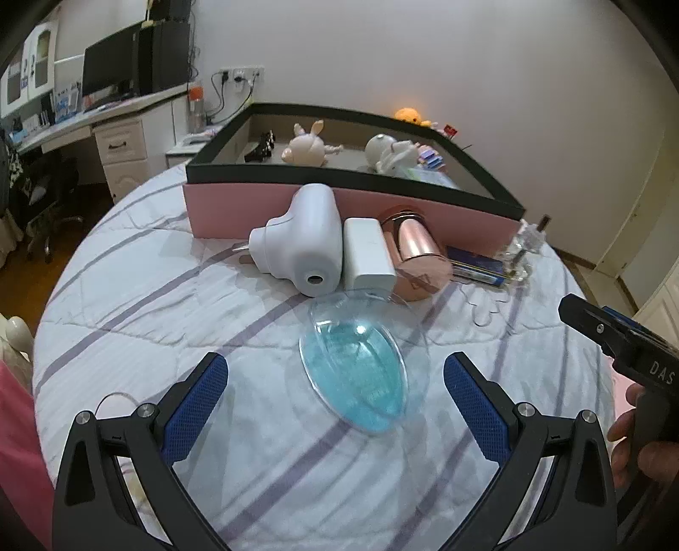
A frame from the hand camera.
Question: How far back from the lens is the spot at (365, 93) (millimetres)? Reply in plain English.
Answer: The spot at (365, 93) appears at a camera distance of 1083 mm.

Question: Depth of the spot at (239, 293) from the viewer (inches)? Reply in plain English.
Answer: In this image, the depth of the spot at (239, 293) is roughly 5.9 in.

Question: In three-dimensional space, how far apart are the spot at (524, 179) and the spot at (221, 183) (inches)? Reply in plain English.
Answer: Between the spot at (524, 179) and the spot at (221, 183), the distance is 76.1 in.

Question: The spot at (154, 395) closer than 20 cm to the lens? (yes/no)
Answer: Yes

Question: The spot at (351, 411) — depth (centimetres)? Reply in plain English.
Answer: The camera is separated from the spot at (351, 411) by 11.3 cm.

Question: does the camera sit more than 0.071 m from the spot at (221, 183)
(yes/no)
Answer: Yes

